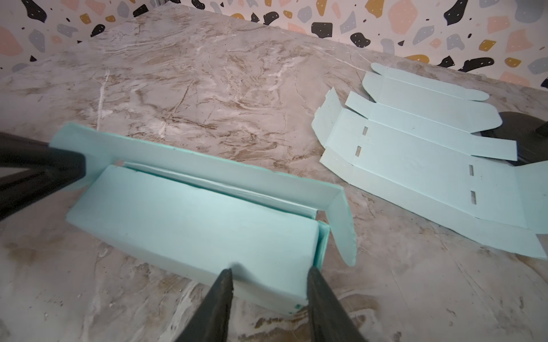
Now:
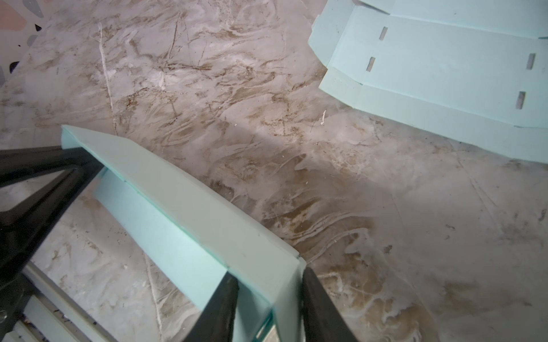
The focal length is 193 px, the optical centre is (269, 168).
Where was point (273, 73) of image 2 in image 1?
[275, 143]
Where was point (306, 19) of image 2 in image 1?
[303, 109]
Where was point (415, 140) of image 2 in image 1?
[403, 219]
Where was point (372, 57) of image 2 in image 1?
[359, 146]
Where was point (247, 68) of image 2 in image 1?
[252, 135]
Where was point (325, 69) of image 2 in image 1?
[322, 148]
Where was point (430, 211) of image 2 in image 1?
[429, 292]
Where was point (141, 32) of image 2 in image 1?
[151, 86]
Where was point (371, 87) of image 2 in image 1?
[361, 169]
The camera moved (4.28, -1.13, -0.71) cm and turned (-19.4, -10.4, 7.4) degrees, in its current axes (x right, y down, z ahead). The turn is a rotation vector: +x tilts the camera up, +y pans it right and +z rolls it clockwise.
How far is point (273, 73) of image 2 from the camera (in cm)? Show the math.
Match in image 1: (275, 143)
Lens distortion: small, but non-square pixels can throw off triangulation
Estimated depth ≈ 25.9 cm
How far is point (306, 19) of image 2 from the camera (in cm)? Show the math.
Match in image 1: (303, 109)
Lens distortion: small, but non-square pixels can throw off triangulation
Estimated depth ≈ 27.2 cm
